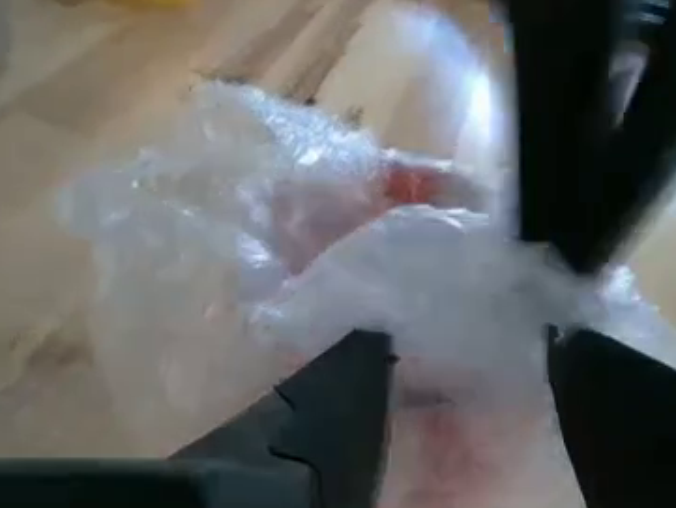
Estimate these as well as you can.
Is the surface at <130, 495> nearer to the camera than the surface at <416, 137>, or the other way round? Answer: the surface at <130, 495>
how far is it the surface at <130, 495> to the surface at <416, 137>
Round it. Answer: approximately 0.36 m
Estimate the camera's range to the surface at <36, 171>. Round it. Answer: approximately 0.30 m
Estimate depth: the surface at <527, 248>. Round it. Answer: approximately 0.11 m
